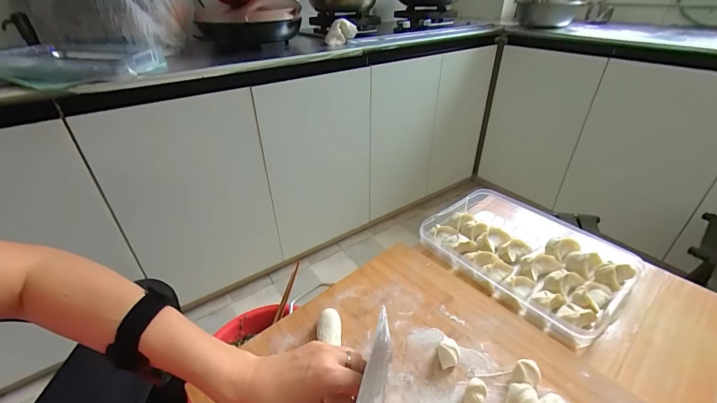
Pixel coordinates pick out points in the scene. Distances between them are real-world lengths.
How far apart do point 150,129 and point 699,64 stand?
1.725 metres

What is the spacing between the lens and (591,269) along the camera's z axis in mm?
498

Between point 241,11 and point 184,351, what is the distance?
3.548 ft

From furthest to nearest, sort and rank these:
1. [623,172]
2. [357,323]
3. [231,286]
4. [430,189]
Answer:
[430,189]
[623,172]
[231,286]
[357,323]

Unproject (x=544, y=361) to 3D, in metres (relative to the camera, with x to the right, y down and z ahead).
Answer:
(0.204, 0.176, 0.365)

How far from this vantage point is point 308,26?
143.7 cm

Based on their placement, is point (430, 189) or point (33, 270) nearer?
point (33, 270)

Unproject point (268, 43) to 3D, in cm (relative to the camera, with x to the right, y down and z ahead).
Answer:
(-30.4, -53.5, 112.0)

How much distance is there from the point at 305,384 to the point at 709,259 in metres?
1.086

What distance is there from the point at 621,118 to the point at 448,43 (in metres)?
0.703

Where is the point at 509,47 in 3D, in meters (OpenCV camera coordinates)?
(0.646, -0.658, 1.417)

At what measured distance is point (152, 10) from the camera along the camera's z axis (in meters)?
0.920

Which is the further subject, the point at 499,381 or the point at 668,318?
the point at 668,318

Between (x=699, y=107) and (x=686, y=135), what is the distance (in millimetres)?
106

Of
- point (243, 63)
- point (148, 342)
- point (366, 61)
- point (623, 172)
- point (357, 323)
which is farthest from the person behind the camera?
point (623, 172)

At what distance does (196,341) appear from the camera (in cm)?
29.7

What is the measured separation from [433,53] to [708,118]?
946 mm

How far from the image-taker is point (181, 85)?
0.869 m

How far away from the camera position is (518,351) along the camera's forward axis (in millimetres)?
374

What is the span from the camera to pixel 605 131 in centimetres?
128.6

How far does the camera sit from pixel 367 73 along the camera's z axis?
114.1 cm

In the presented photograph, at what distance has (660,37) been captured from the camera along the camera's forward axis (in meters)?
1.198

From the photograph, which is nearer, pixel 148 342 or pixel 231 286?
pixel 148 342
